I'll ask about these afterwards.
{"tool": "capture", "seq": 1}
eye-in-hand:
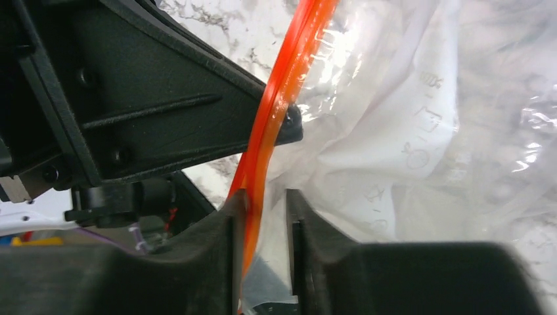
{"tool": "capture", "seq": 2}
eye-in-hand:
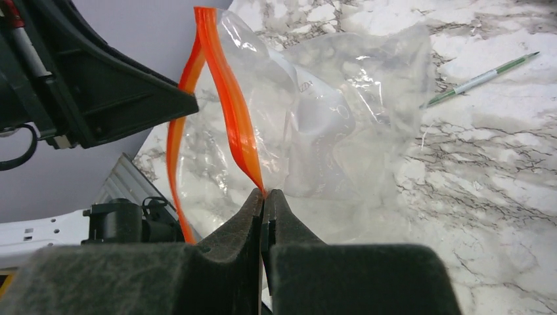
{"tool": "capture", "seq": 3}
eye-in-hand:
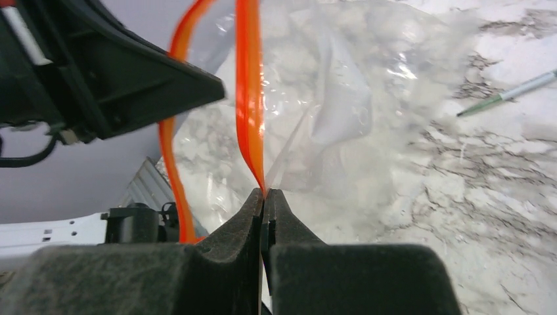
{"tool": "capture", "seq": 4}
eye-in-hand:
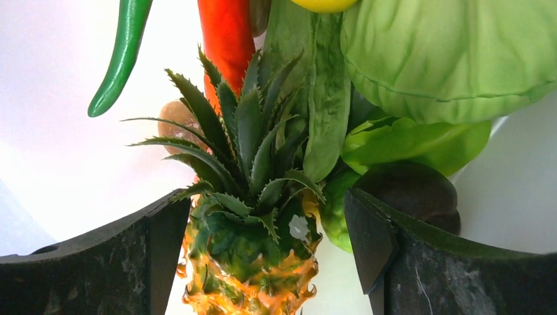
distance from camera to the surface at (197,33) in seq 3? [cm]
Approximately 63.7 cm.
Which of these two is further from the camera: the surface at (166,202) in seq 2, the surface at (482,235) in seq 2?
The surface at (166,202) in seq 2 is deeper.
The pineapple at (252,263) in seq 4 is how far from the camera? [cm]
Looks like 15.4 cm.
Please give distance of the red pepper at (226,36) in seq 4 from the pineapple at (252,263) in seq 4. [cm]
I get 12.3 cm.
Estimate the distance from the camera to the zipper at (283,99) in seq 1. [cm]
The camera is 10.6 cm from the zipper at (283,99) in seq 1.
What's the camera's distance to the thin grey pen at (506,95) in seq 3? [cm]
That's 30.9 cm.
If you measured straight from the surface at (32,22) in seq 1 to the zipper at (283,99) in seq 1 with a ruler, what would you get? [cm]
About 8.1 cm apart.
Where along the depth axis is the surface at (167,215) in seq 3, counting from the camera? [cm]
Roughly 55.3 cm.
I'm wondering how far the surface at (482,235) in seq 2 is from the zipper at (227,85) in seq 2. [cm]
The distance is about 32.5 cm.
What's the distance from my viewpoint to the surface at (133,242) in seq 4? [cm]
About 9.0 cm.
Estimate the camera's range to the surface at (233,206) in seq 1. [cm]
Approximately 11.4 cm.
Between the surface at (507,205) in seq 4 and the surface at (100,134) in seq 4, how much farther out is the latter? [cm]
About 11.0 cm.
